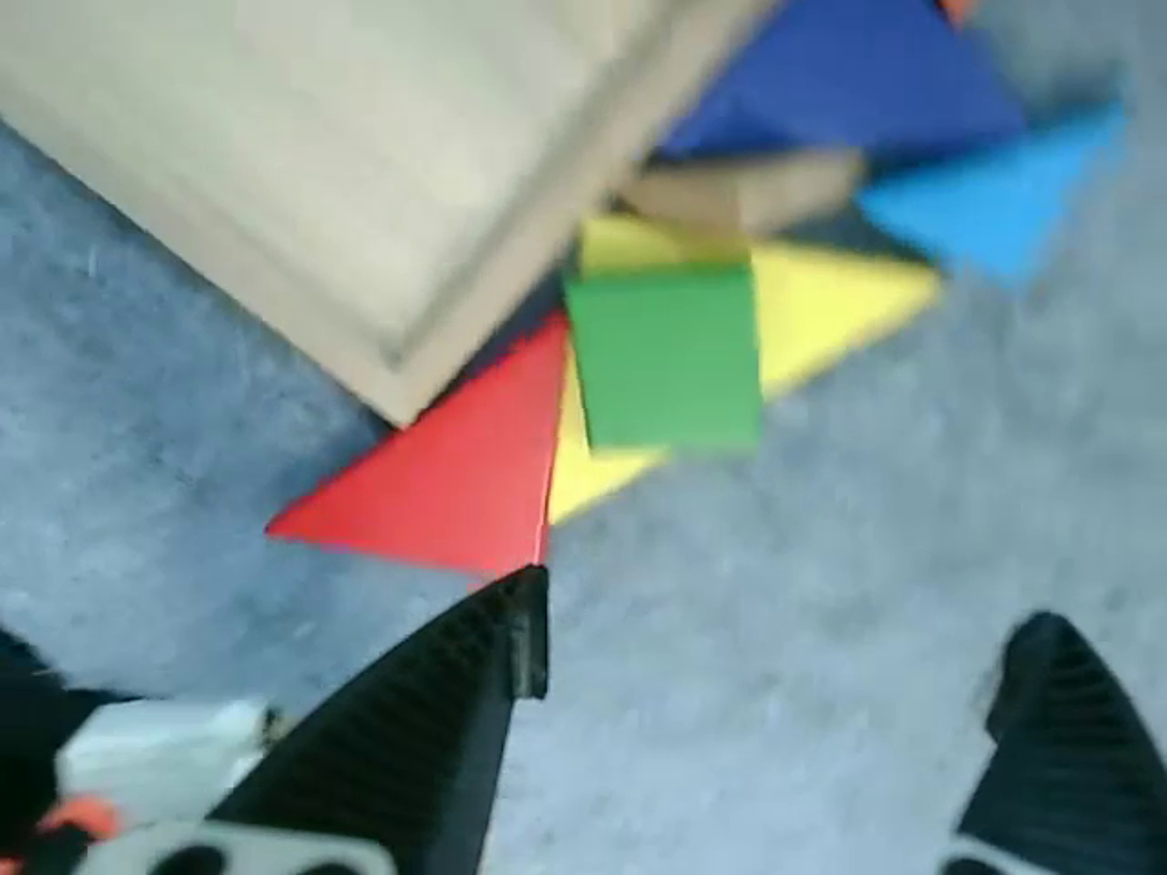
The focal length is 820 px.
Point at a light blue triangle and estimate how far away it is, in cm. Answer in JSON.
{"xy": [994, 190], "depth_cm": 14.6}
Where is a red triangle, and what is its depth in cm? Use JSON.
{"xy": [449, 474], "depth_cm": 18.4}
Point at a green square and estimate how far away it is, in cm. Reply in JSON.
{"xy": [664, 358], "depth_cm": 15.7}
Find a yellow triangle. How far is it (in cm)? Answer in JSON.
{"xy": [819, 312], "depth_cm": 16.2}
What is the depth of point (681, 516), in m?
0.194
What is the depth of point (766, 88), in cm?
14.1
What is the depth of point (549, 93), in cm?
15.2
